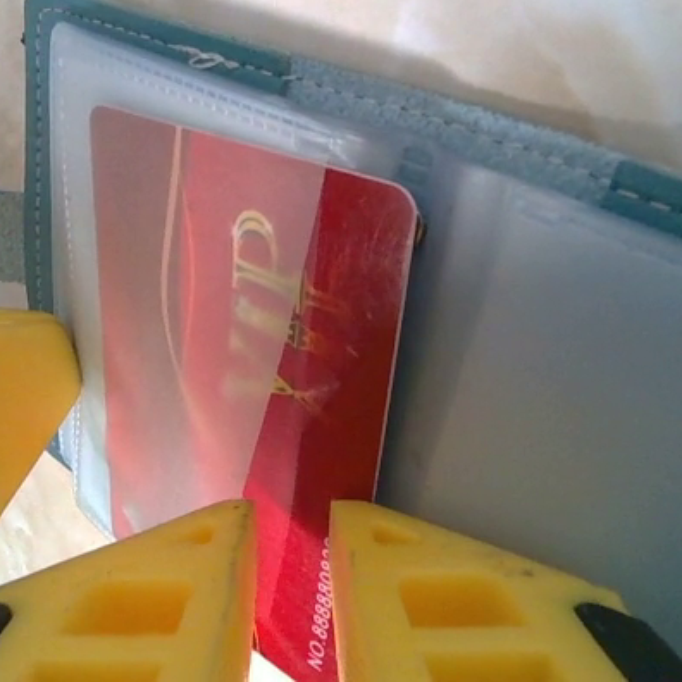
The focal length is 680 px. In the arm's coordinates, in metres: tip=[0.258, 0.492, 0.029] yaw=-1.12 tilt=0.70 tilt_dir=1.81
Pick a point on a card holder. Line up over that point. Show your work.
Card holder: at (601, 407)
Spot straight below the gripper: (302, 526)
Offset right in the picture ≈ 0.035 m
Offset up in the picture ≈ 0.029 m
Picture right, in the arm's axes = (cos(yaw), sin(yaw)) = (cos(-1.12), sin(-1.12)) = (0.436, -0.900)
Picture up, in the arm's axes = (-sin(yaw), cos(yaw)) = (0.900, 0.436)
Move = offset right * picture right + offset up * picture up = 0.035 * (0.436, -0.900) + 0.029 * (0.900, 0.436) = (0.041, -0.019) m
Goal = tip + move = (0.258, 0.492) + (0.041, -0.019) = (0.299, 0.473) m
Distance to move = sqrt(0.041^2 + (-0.019)^2) = 0.045 m
Lined up before the move (within 0.02 m)? 0.045 >= 0.02, so no
